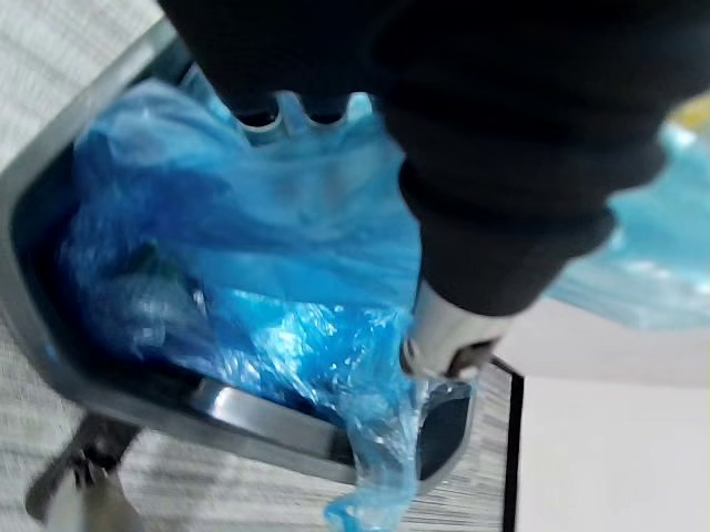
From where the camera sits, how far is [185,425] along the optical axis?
0.527 feet

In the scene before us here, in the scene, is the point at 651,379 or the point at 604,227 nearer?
the point at 604,227

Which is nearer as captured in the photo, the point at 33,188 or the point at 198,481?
the point at 33,188

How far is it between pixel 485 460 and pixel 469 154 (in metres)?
1.110

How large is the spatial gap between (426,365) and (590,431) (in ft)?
3.666

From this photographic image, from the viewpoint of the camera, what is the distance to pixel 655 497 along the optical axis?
803 millimetres

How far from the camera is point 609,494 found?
2.822ft

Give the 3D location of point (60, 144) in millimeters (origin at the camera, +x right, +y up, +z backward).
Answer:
(-132, 56, -146)

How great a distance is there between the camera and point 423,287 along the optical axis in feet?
0.297

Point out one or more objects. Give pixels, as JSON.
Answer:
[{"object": "large trash can", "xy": [244, 416]}]

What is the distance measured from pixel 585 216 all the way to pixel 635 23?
1.20 inches

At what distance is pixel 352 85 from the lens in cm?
6.5

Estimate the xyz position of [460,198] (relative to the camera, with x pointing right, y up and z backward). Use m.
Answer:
(0.018, 0.014, -0.064)

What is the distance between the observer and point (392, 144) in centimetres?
11.2

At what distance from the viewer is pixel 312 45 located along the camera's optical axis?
0.061 metres

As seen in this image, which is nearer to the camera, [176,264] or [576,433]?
[176,264]

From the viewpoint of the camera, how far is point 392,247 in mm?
132

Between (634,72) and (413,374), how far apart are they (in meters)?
0.089
